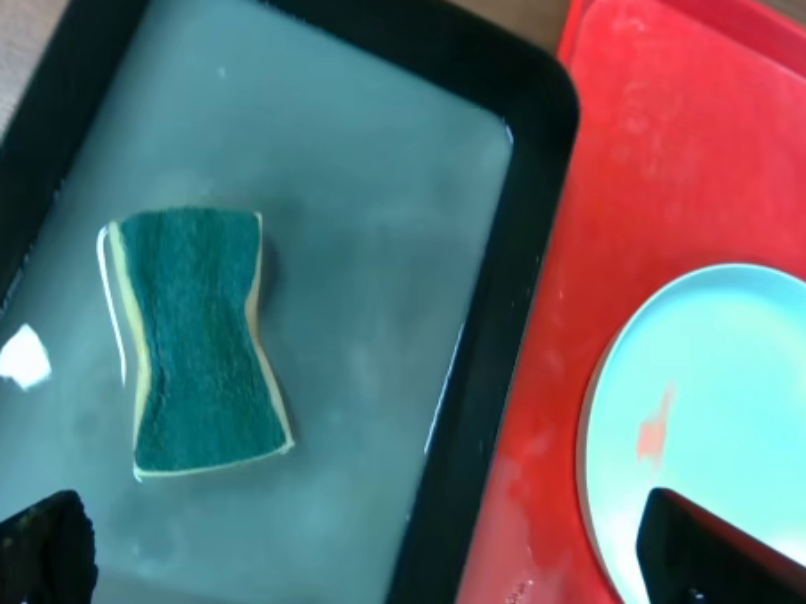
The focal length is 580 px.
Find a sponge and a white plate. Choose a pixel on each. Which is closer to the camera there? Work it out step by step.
Sponge: at (213, 424), depth ≈ 19.1 cm
White plate: at (740, 353), depth ≈ 28.8 cm
Compare the depths: 19.1 < 28.8
Closer to the camera: sponge
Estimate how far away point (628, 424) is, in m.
0.265
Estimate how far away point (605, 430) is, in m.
0.261
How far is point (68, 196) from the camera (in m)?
0.218
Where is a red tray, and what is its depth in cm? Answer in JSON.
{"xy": [755, 155], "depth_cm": 31.2}
